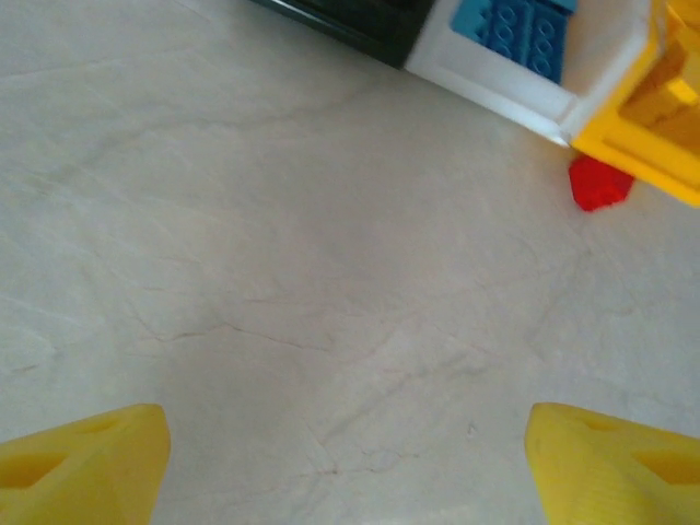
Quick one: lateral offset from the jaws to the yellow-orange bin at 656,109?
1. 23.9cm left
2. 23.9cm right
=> 2
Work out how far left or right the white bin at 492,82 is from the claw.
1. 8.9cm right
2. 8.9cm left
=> 1
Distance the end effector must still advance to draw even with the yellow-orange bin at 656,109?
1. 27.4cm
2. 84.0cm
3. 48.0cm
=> 1
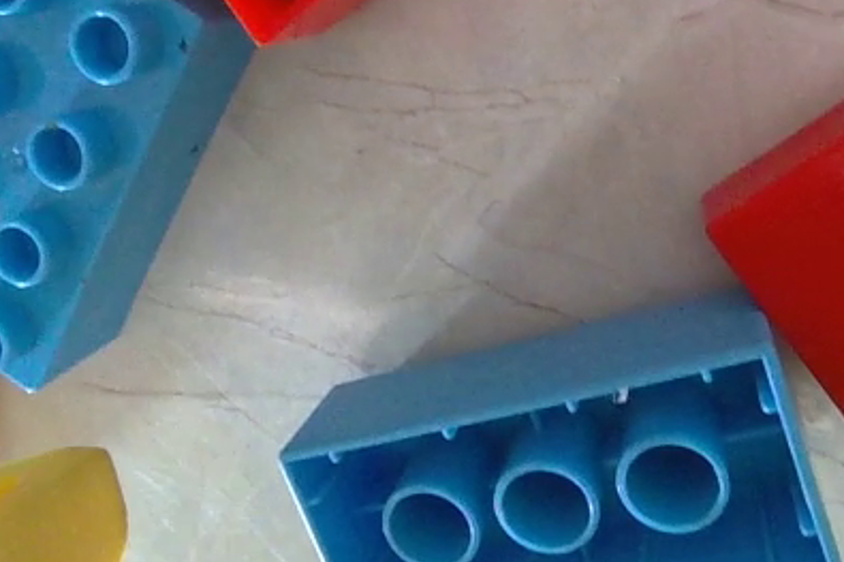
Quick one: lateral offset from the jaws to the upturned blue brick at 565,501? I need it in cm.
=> 0.9cm right
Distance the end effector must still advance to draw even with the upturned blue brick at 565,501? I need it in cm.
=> 1.0cm
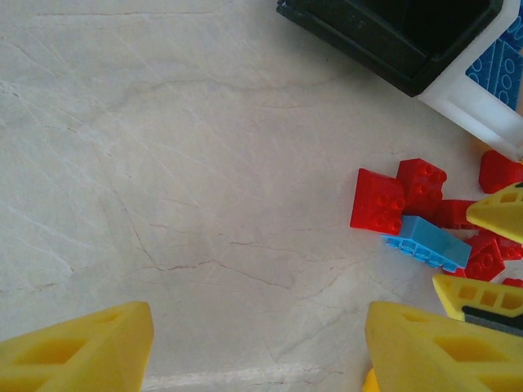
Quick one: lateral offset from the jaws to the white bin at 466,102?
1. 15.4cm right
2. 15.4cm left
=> 1
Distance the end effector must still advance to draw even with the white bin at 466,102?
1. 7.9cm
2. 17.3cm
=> 2
